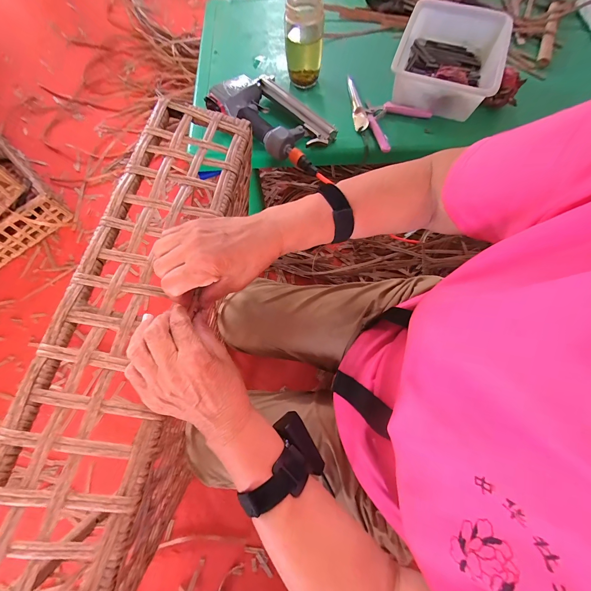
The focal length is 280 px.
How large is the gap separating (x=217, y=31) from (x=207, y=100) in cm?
29.0

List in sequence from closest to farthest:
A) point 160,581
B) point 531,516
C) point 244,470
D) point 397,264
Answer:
point 531,516
point 244,470
point 160,581
point 397,264

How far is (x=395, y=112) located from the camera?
0.63 meters

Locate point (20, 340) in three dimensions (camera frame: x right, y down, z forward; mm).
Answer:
(-906, 148, 921)

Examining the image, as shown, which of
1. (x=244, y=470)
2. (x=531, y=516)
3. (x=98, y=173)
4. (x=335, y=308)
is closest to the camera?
(x=531, y=516)

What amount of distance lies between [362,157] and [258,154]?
0.717ft

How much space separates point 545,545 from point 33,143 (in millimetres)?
1865

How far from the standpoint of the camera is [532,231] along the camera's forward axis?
20.2 cm

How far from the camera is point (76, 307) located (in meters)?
0.29

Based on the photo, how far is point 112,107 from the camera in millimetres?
1287

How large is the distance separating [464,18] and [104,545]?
3.721 feet

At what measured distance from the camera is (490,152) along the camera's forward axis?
0.867ft

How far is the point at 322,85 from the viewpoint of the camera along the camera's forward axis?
63.8 cm

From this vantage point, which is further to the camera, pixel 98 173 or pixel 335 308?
pixel 98 173

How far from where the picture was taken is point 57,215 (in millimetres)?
1033

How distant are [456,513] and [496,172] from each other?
278 mm

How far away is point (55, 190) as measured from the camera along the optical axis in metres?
1.15

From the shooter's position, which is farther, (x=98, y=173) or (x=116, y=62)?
(x=116, y=62)

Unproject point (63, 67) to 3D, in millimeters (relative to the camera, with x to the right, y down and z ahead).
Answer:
(-1175, -1157, 1420)

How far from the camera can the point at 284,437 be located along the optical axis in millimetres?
318

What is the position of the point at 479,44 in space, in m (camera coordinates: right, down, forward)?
(0.473, -0.647, 0.719)

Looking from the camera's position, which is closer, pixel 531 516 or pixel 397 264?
pixel 531 516

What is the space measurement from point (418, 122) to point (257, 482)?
730mm
